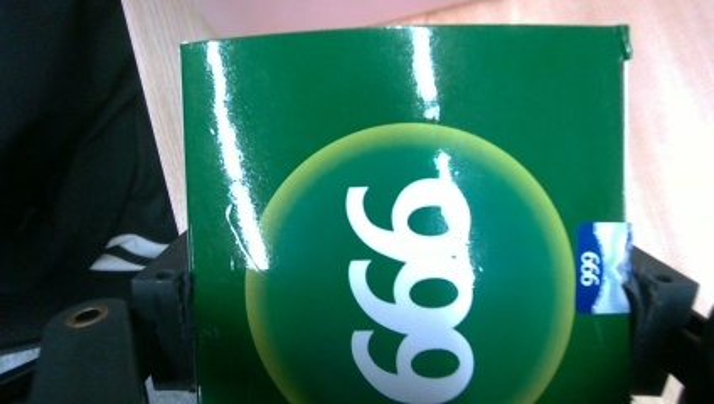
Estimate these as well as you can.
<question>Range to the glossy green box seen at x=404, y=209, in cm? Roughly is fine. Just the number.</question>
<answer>6</answer>
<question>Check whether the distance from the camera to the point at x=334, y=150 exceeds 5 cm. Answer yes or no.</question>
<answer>yes</answer>
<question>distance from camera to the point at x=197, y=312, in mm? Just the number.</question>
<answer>67</answer>
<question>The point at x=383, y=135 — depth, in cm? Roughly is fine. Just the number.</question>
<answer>6</answer>
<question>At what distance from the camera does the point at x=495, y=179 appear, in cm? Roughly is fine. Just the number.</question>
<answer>6</answer>
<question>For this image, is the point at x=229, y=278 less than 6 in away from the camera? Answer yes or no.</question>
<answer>yes</answer>
